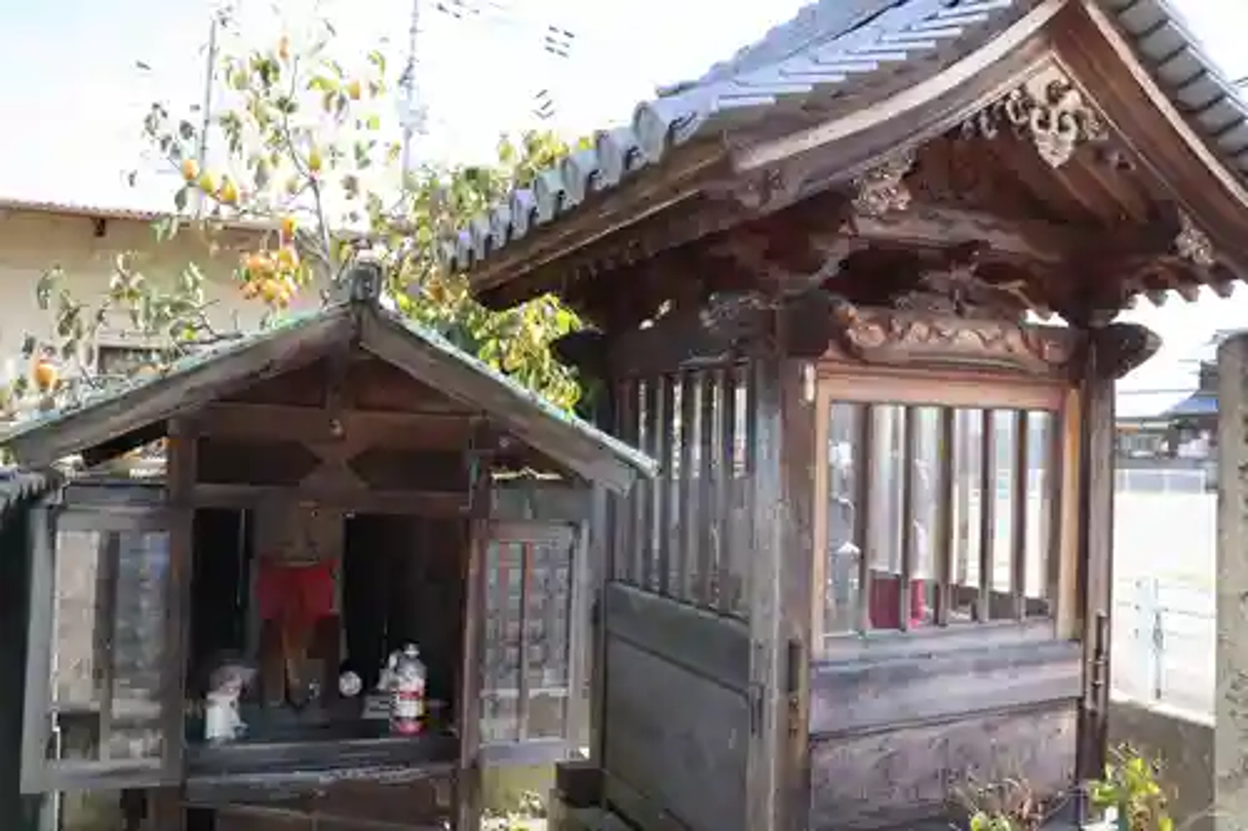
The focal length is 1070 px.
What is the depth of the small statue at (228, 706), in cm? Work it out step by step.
Endpoints: (233, 661), (222, 742)
Real size ≈ 34.7 cm
Size in pixels = √((233 - 222)² + (742 - 661)²) = 82 px
Depth = focal length · real size / size in pixels = 1070 · 34.7 / 82 = 452.8 cm
